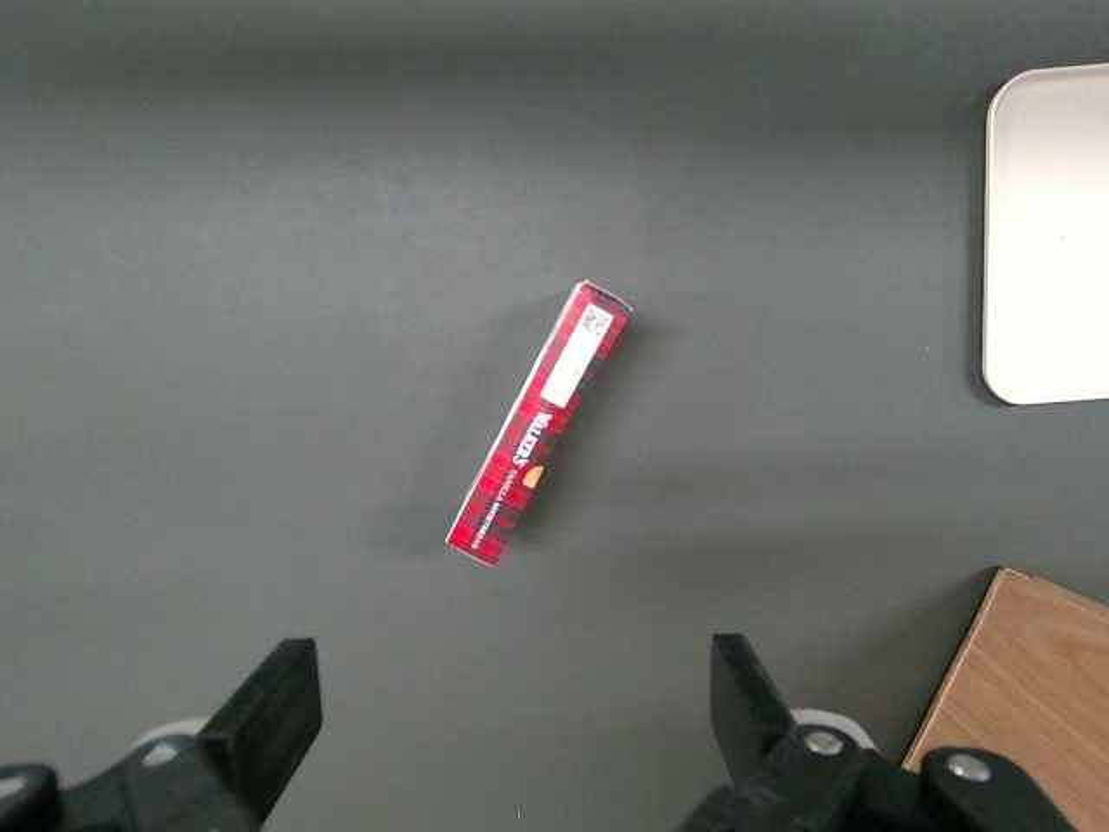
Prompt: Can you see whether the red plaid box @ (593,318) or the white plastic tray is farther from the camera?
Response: Looks like the white plastic tray.

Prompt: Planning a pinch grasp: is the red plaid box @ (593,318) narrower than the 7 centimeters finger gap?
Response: yes

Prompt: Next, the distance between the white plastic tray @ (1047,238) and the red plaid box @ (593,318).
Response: Approximately 38.5 centimeters.

